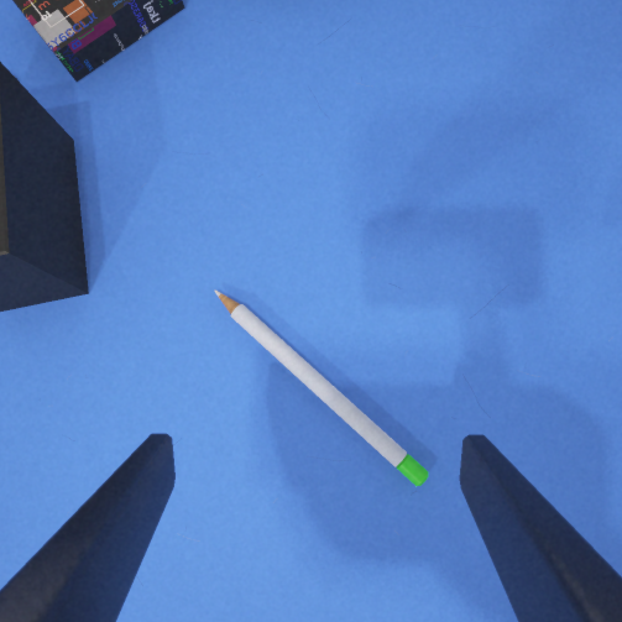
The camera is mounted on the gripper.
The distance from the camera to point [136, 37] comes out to 25.7 centimetres.
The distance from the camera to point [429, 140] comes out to 23.9 centimetres.
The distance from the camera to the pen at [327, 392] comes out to 20.7 centimetres.
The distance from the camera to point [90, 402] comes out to 21.8 centimetres.
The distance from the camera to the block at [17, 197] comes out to 18.5 centimetres.
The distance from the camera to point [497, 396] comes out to 21.1 centimetres.
